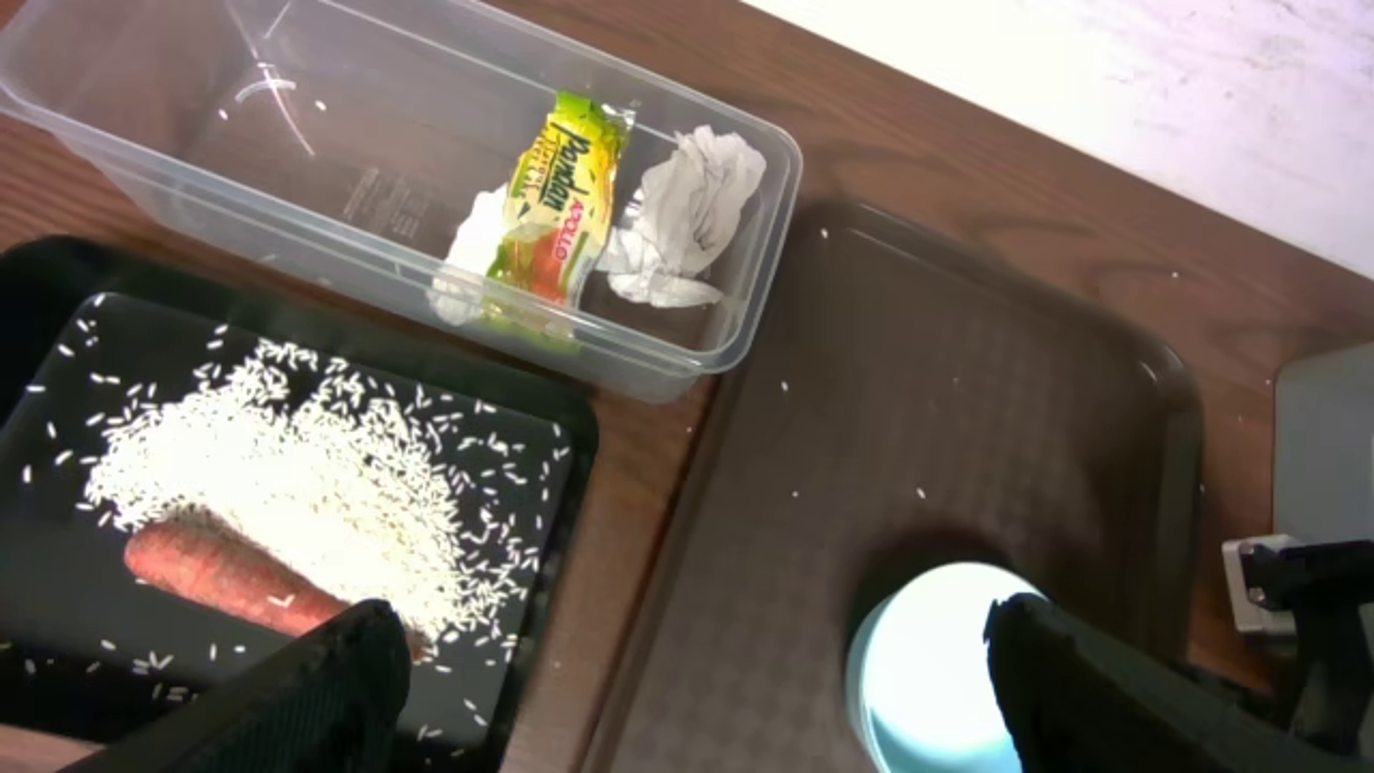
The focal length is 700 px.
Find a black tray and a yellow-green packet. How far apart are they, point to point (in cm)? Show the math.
Black tray: at (110, 301), depth ≈ 33.9 cm
Yellow-green packet: at (554, 194), depth ≈ 35.5 cm
Gap in the image plane ≈ 22.4 cm
Depth gap = 35.5 - 33.9 = 1.6 cm
Straight-line distance = √(gap in the image plane² + depth gap²) = √(22.4² + 1.6²) = 22.5 cm
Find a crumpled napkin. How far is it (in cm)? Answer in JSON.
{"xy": [688, 215], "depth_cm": 35.7}
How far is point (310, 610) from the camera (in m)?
0.306
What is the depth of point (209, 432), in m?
0.332
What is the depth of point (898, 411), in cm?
41.1
